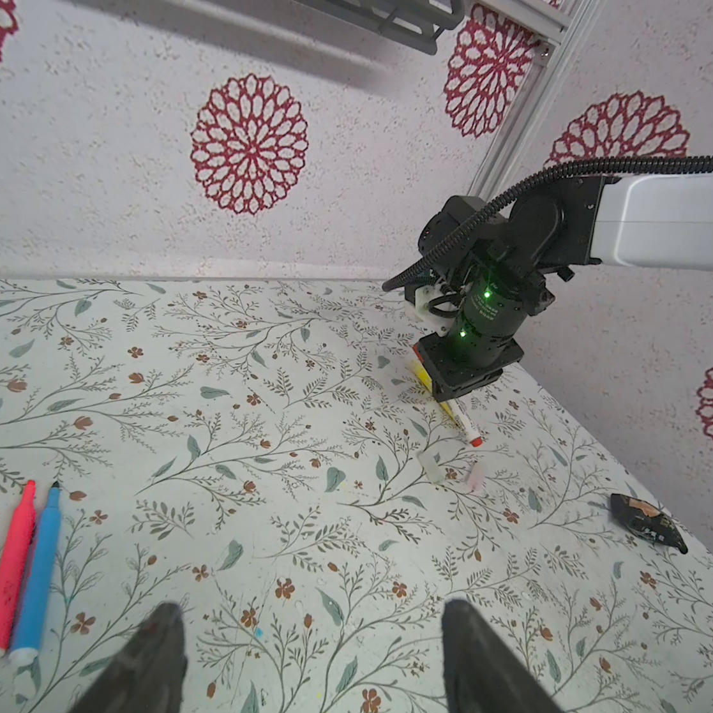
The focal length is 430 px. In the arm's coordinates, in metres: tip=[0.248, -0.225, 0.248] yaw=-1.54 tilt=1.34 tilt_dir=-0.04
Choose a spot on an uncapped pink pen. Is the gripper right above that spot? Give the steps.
Uncapped pink pen: pixel (9, 570)
Where the gripper would land: below the picture
Gap right in the picture ≈ -0.141 m
Gap up in the picture ≈ 0.105 m
Picture right, in the arm's axes = (cos(yaw), sin(yaw)) = (cos(-1.54), sin(-1.54)) = (0.031, -1.000)
Picture up, in the arm's axes = (-sin(yaw), cos(yaw)) = (1.000, 0.031)
Move = gap right × picture right + gap up × picture up = -0.141 × (0.031, -1.000) + 0.105 × (1.000, 0.031) = (0.101, 0.144) m
Goal = tip + move = (0.248, -0.225) + (0.101, 0.144) = (0.349, -0.081) m
Length of the move = √(0.101² + 0.144²) = 0.176 m
Lined up (within 0.02 m)? 0.176 ≥ 0.02, so no
